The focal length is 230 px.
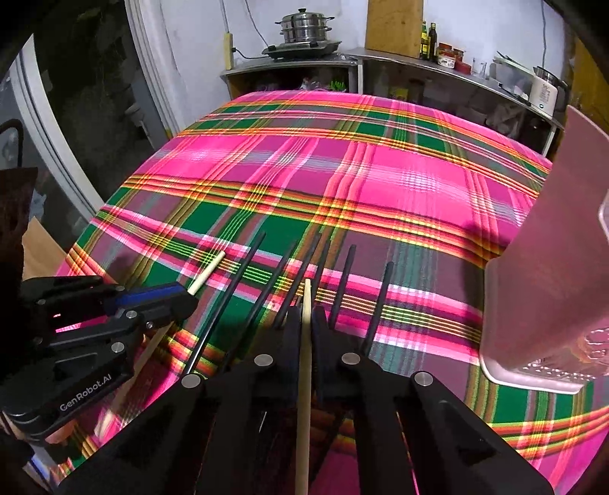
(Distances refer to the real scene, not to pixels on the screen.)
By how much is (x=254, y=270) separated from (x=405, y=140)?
24.1 cm

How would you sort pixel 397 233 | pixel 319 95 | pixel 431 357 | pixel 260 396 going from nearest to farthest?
pixel 260 396 → pixel 431 357 → pixel 397 233 → pixel 319 95

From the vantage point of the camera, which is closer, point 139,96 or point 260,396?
point 260,396

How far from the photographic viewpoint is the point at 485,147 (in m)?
0.250

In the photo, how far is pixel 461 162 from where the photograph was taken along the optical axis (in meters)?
0.219

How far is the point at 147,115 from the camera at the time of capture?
1.310 metres

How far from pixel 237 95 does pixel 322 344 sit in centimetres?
148.2

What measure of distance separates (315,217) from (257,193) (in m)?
0.066

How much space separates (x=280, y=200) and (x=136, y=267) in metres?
0.151

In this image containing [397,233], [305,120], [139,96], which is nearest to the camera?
[397,233]

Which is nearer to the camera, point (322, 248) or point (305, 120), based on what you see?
point (322, 248)

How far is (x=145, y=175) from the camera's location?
278 mm

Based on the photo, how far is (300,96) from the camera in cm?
39.5

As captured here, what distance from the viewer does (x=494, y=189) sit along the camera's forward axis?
0.190 metres

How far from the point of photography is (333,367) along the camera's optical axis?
0.252 feet

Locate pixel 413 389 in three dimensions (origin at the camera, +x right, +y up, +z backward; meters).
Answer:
(0.035, -0.043, -0.060)

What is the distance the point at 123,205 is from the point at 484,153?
0.509 metres

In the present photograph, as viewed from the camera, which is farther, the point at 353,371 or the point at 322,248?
the point at 322,248

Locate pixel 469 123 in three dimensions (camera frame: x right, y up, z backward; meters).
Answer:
(0.312, 0.247, -0.304)

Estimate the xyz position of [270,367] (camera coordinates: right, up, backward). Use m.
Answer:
(-0.011, -0.039, -0.076)

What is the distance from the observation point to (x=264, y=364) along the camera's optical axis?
77 millimetres

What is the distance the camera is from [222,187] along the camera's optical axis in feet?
0.741

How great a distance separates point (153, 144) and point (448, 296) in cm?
238.0
